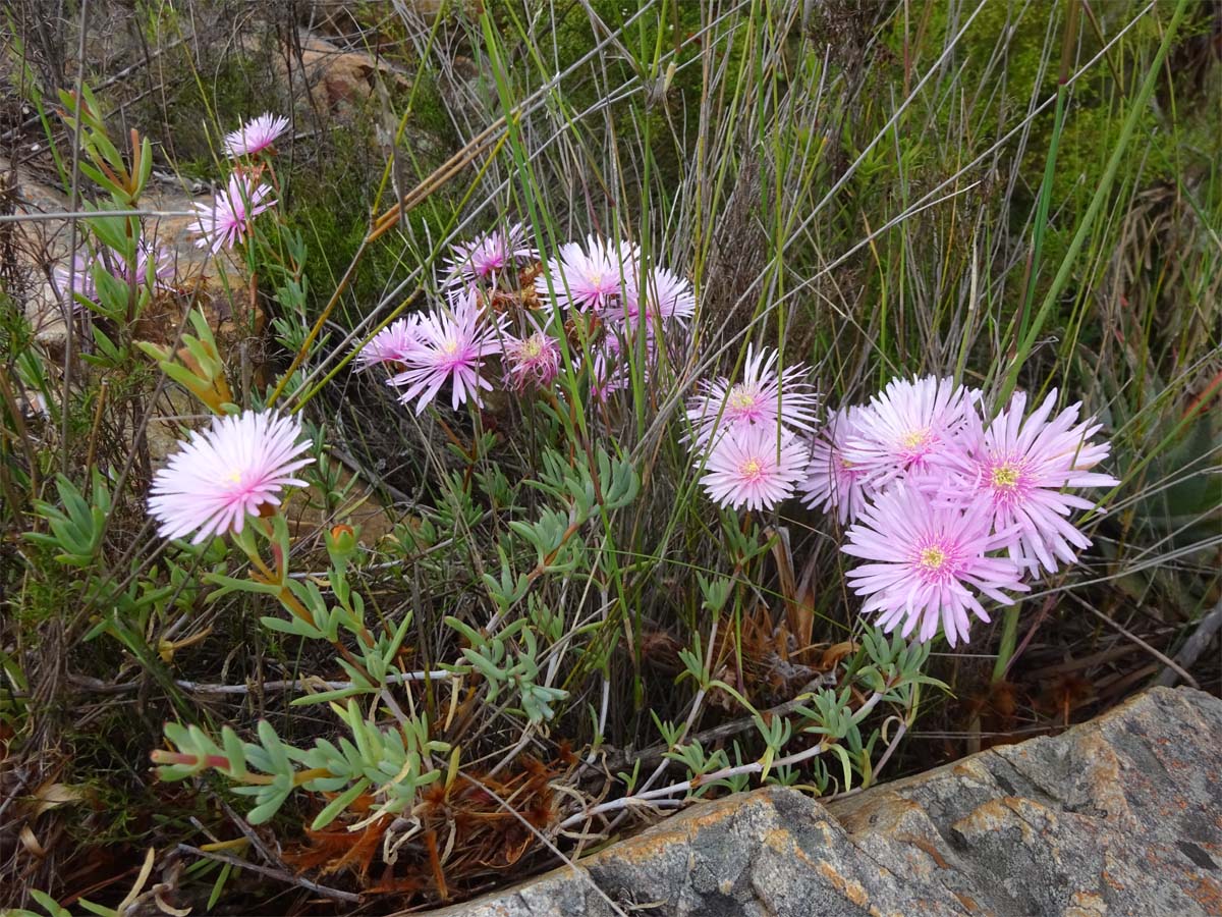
**Question:** which is nearer, the twig at (x=248, y=689) or the surface at (x=931, y=723)
**Answer:** The twig at (x=248, y=689)

**Question:** which is nearer, the flower cluster at (x=906, y=483) or the flower stem at (x=1006, y=643)
**Answer:** The flower cluster

**Question:** which is nearer, the pink daisy-like flower at (x=929, y=564) or the surface at (x=221, y=629)
**Answer:** The pink daisy-like flower at (x=929, y=564)

**Question:** Range to the surface at (x=903, y=682)? Roughly is fine.
**Answer:** Approximately 42 centimeters

**Question:** Kindly provide the distance between the flower stem at (x=1006, y=643) and the pink daisy-like flower at (x=929, y=564). Roughly is fine.
**Answer:** Approximately 10 centimeters

**Question:** What is the distance between the flower cluster at (x=906, y=483) and the twig at (x=248, y=689), measured point to point? Roughly is fine.
**Answer:** Approximately 21 centimeters

**Question:** Distance of the surface at (x=722, y=465) from the lens? Roughly is fine.
**Answer:** Approximately 45 centimeters

